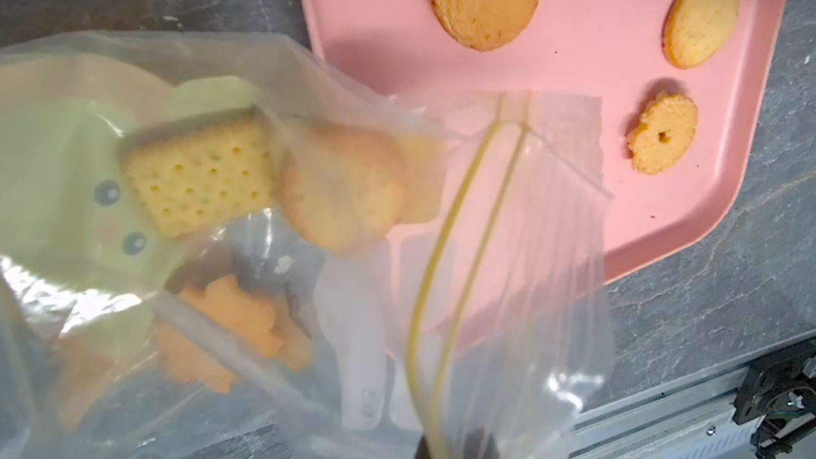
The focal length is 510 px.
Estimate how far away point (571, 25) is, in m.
0.209
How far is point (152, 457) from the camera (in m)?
0.208
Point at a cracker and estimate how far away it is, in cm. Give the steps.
Pixel: (201, 176)
Endpoints: (137, 197), (270, 160)
Apparent size = √((270 - 137)² + (197 - 160)²) = 138 px
Actual size ≈ 4.1 cm
Depth = focal length × actual size / apparent size = 510 × 4.1 / 138 = 15.2 cm
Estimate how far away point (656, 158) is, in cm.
25.7
